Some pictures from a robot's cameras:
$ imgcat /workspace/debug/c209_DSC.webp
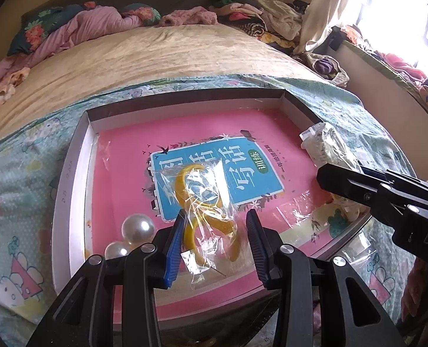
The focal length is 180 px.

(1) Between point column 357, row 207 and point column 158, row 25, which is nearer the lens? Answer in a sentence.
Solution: Between point column 158, row 25 and point column 357, row 207, the one more in the foreground is point column 357, row 207.
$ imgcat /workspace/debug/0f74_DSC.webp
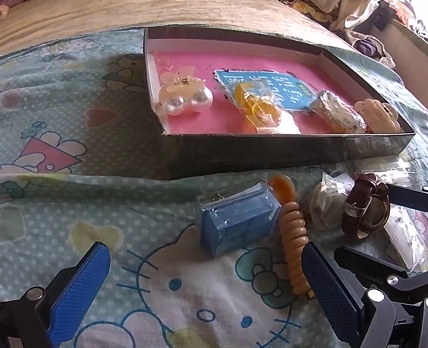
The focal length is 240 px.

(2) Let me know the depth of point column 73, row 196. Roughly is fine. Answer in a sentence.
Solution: Point column 73, row 196 appears at a camera distance of 127 millimetres.
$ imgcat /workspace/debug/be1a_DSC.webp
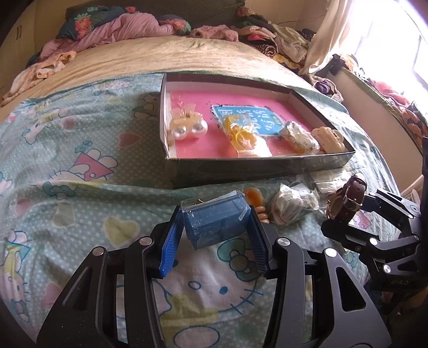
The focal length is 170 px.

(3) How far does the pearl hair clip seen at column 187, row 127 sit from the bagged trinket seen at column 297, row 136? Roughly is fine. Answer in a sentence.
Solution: The estimated distance from the pearl hair clip seen at column 187, row 127 to the bagged trinket seen at column 297, row 136 is 155 millimetres.
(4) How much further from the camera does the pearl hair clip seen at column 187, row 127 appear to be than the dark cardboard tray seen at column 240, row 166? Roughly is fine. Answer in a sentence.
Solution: The distance from the camera to the pearl hair clip seen at column 187, row 127 exceeds that to the dark cardboard tray seen at column 240, row 166 by 39 millimetres.
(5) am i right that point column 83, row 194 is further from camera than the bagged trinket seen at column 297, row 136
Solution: no
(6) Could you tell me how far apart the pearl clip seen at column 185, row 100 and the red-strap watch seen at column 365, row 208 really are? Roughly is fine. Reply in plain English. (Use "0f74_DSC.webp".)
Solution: Straight-line distance, the pearl clip seen at column 185, row 100 to the red-strap watch seen at column 365, row 208: 158 millimetres.
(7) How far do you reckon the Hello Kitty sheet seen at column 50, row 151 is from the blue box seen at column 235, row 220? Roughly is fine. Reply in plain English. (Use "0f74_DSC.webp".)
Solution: Straight-line distance, the Hello Kitty sheet seen at column 50, row 151 to the blue box seen at column 235, row 220: 149 millimetres.
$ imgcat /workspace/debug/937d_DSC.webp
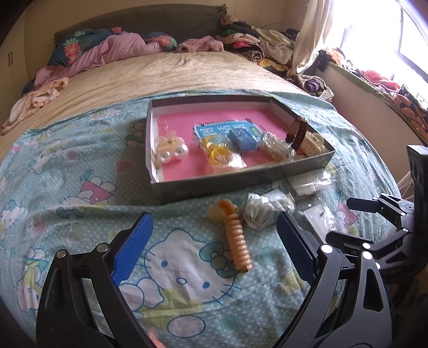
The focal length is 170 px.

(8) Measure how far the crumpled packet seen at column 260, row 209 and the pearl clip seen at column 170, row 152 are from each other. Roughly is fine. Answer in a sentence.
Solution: The actual distance between the crumpled packet seen at column 260, row 209 and the pearl clip seen at column 170, row 152 is close to 136 millimetres.
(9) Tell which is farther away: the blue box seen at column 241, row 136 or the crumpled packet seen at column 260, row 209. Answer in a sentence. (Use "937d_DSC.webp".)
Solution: When the blue box seen at column 241, row 136 and the crumpled packet seen at column 260, row 209 are compared by camera distance, the farther is the blue box.
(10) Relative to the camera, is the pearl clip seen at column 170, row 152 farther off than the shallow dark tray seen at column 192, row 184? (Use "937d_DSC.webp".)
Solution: yes
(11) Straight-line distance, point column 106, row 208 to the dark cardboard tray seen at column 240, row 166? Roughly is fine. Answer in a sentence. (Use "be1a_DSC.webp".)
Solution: The actual distance between point column 106, row 208 and the dark cardboard tray seen at column 240, row 166 is close to 126 millimetres.
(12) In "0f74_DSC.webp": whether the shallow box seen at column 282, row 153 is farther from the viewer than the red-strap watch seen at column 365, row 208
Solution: yes
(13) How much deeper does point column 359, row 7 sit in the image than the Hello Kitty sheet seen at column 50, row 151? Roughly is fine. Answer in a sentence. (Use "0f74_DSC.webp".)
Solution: Behind the Hello Kitty sheet seen at column 50, row 151, at a greater camera distance, sits point column 359, row 7, by 993 millimetres.
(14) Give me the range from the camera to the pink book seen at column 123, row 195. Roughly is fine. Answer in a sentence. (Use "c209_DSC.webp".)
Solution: Relative to the camera, the pink book seen at column 123, row 195 sits at a depth of 151 millimetres.
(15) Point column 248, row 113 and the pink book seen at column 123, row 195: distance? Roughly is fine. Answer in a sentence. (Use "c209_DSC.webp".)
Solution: A string stretched from point column 248, row 113 to the pink book seen at column 123, row 195 would measure 203 millimetres.
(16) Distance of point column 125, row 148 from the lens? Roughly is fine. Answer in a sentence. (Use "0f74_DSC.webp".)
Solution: Point column 125, row 148 appears at a camera distance of 168 millimetres.
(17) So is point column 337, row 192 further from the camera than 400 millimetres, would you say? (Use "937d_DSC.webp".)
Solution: no
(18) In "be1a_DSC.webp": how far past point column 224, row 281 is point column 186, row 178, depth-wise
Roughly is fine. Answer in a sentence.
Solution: Behind point column 224, row 281, at a greater camera distance, sits point column 186, row 178, by 29 millimetres.
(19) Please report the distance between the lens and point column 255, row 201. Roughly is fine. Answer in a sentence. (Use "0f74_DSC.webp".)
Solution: Point column 255, row 201 appears at a camera distance of 126 millimetres.
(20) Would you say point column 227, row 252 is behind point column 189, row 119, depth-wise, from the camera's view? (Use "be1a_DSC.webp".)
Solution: no
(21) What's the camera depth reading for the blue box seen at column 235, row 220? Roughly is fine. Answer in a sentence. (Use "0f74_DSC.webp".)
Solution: The blue box seen at column 235, row 220 lies at roughly 116 millimetres from the camera.
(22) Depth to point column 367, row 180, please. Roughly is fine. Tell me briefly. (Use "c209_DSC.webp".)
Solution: The camera depth at point column 367, row 180 is 81 millimetres.
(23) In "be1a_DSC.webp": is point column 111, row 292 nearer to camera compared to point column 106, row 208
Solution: yes
